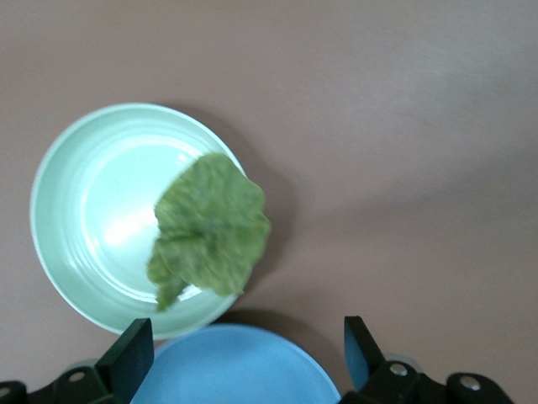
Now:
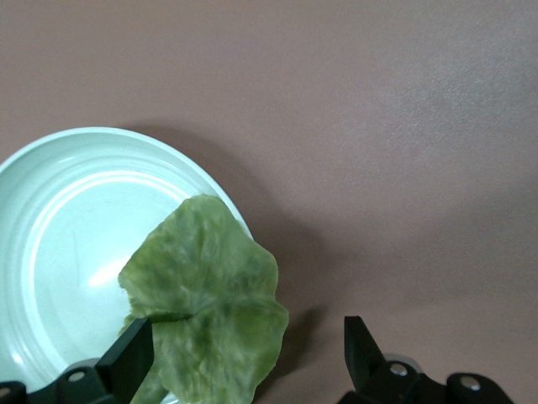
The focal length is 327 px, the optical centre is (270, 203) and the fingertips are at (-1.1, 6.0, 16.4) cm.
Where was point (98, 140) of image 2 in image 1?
[138, 114]
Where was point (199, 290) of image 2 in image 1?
[209, 216]
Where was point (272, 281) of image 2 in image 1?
[260, 204]
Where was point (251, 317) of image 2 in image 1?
[246, 230]
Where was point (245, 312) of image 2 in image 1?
[241, 227]
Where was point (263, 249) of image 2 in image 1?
[255, 185]
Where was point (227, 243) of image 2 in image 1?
[229, 184]
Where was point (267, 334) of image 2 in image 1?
[257, 239]
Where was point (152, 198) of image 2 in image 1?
[174, 155]
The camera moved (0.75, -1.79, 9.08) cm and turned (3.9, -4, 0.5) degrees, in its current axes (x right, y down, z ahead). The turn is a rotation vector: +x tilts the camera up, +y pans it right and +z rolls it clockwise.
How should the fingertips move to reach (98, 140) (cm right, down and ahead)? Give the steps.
Same point in image 1: (138, 114)
Lens distortion: small
Without the rotation = (138, 114) rotated by (-3.9, 4, -0.5) degrees = (165, 140)
Disparity in x = 165 - 98 = 67 px
Pixels from centre = 165 - 270 = -105 px
Depth = (focal length * move right - pixels from centre * move ahead) / disparity = (327 * 0.75 - (-105) * 9.08) / 67 = (245.25 - (-953.4)) / 67 = 1198.65 / 67 = 17.9 cm
Right of the camera = (x - centre x) * depth / focal length = (98 - 270) * 17.9 / 327 = -9.4 cm
Down from the camera = (y - centre y) * depth / focal length = (140 - 203) * 17.9 / 327 = -3.4 cm
Offset = (right, down, depth) - fingertips = (-9.4, -3.4, 17.9) - (-1.1, 6.0, 16.4) = (-8.3, -9.4, 1.5) cm
Would the fingertips close on that exact spot? no
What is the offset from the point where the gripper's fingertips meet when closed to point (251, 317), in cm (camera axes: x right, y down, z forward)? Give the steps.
Same point in image 1: (246, 230)
Lens distortion: small
Without the rotation = (246, 230) rotated by (-3.9, 4, -0.5) degrees = (269, 253)
Disparity in y = 253 - 317 = -64 px
Pixels from centre = 253 - 203 = 50 px
Depth = (focal length * move down - pixels from centre * move ahead) / disparity = (327 * (-1.79) - 50 * 9.08) / (-64) = (-585.33 - 454) / (-64) = -1039.33 / (-64) = 16.2 cm
Right of the camera = (x - centre x) * depth / focal length = (251 - 270) * 16.2 / 327 = -0.9 cm
Down from the camera = (y - centre y) * depth / focal length = (317 - 203) * 16.2 / 327 = 5.6 cm
Offset = (right, down, depth) - fingertips = (-0.9, 5.6, 16.2) - (-1.1, 6.0, 16.4) = (0.2, -0.4, -0.2) cm
Would the fingertips close on that exact spot? yes
